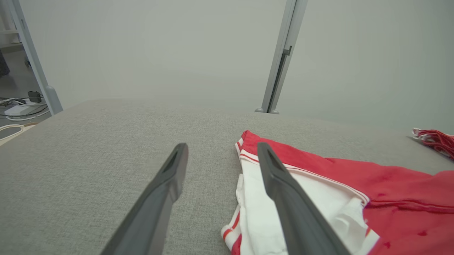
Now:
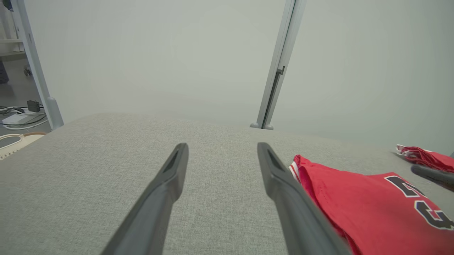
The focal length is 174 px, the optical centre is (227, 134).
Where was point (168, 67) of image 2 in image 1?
[167, 51]
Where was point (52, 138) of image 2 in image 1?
[45, 125]
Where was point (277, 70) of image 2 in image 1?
[284, 51]
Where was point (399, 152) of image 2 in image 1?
[415, 136]
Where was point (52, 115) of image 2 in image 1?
[52, 104]
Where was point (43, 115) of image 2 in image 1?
[45, 106]
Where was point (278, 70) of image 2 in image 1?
[284, 51]
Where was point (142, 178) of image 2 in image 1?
[137, 165]
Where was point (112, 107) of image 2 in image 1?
[112, 95]
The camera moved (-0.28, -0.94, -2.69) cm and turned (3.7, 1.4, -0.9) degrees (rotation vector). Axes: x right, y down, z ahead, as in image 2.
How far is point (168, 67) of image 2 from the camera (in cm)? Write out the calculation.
Match in image 1: (167, 51)
Lens distortion: small
Corrected for the turn = (167, 51) rotated by (-3.7, -1.4, 0.9) degrees = (165, 63)
Parallax in y = 63 - 67 = -4 px, too small to triangulate
Estimated depth ≈ 72.4 cm
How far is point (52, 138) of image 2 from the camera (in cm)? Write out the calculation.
Match in image 1: (45, 125)
Lens distortion: too large to triangulate
Estimated depth ≈ 33.5 cm
